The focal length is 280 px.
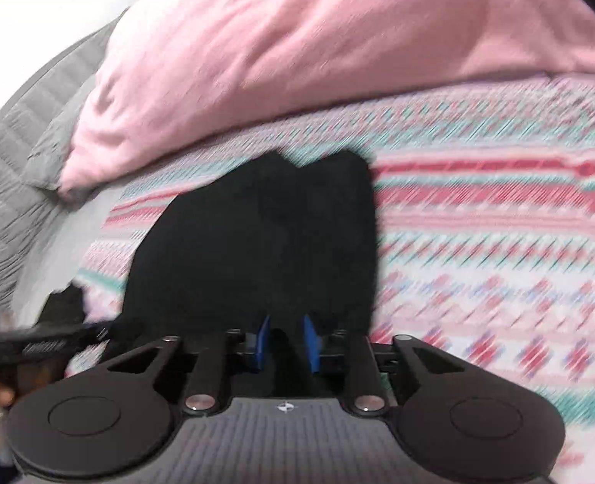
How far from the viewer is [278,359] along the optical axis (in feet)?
0.516

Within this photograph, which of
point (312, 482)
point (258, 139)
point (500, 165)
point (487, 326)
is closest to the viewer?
point (312, 482)

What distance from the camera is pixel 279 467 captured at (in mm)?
38

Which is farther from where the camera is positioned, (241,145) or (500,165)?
(241,145)

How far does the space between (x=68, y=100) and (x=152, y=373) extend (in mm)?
1473

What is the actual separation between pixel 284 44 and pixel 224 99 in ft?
0.375

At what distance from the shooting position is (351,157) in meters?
0.241

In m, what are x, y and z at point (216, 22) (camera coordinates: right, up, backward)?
(-0.112, 0.319, -0.310)

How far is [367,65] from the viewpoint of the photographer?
0.260 meters

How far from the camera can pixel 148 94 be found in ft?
1.329

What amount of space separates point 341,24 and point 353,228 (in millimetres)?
233

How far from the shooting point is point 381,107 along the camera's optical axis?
0.279 m

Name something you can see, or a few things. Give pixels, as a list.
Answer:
- grey quilt (22, 142)
- pants (257, 239)

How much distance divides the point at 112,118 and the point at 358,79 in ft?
1.858

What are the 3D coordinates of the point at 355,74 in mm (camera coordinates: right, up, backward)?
(65, 185, -273)

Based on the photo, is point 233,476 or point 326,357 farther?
point 326,357

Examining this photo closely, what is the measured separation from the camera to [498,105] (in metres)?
0.200

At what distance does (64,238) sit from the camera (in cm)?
73.4
